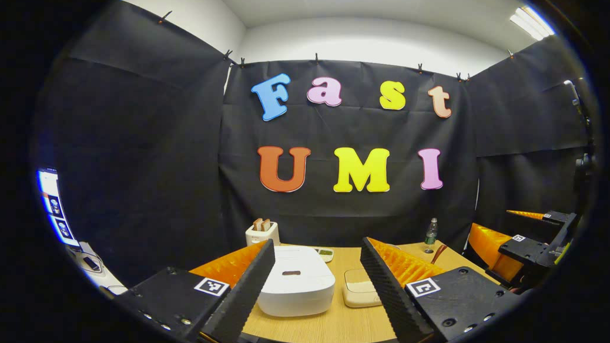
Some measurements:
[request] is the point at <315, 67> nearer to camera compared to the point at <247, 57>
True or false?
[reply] true
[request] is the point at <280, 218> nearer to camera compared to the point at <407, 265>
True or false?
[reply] false
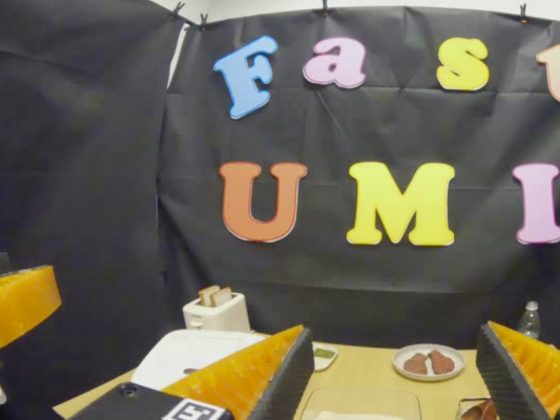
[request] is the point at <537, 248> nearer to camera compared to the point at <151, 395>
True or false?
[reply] false
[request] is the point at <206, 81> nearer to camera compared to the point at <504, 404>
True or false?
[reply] false
